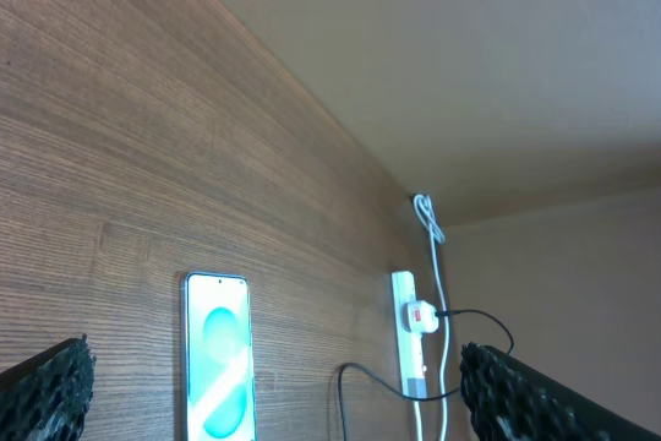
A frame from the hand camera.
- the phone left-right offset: 5.0 centimeters to the left
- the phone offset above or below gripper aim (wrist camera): 15.6 centimeters down
